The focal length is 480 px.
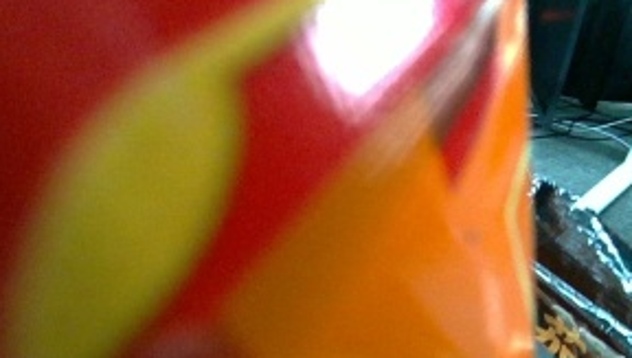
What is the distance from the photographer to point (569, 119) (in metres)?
1.82

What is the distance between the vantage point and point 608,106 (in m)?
1.89

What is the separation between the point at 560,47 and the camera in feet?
5.12

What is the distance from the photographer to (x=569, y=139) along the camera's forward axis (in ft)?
5.87

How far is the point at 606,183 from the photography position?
60.49 inches

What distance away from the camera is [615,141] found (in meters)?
1.75

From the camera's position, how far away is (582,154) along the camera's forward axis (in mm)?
1713
